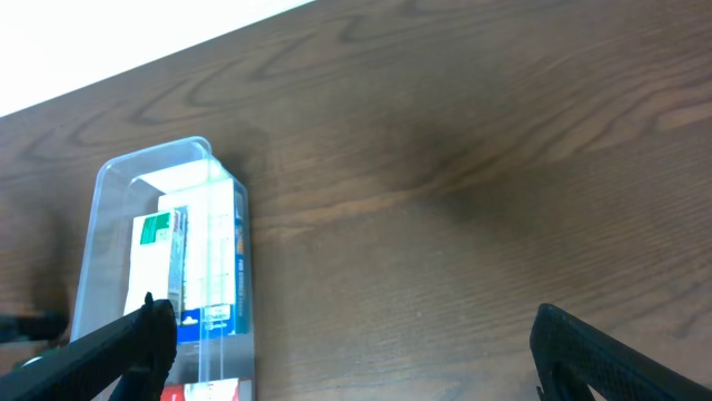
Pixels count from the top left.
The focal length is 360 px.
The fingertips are 270 millimetres off the work surface.
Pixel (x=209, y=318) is 33 millimetres above the work surface.
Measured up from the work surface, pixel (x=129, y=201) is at 62 millimetres.
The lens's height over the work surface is 368 millimetres.
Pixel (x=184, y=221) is 42 millimetres above the work surface.
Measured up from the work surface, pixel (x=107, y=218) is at 83 millimetres.
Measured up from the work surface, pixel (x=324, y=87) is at 0 millimetres.
